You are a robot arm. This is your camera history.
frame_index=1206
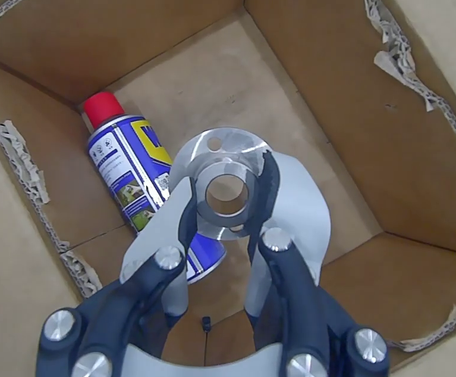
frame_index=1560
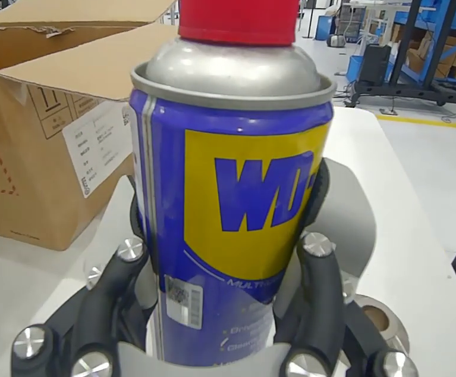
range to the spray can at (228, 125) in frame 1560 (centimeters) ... 6.7
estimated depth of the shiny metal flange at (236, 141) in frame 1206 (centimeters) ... 12.8
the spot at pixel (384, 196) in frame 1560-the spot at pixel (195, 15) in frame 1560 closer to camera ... spot at pixel (195, 15) in frame 1560
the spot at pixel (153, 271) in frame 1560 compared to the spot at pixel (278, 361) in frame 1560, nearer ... spot at pixel (278, 361) in frame 1560
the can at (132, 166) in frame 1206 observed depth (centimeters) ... 23.9
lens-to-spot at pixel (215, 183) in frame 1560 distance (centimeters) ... 7.4
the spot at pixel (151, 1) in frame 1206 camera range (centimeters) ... 22.0
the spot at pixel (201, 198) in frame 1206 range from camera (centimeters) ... 12.4
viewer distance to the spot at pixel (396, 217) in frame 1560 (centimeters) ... 30.8
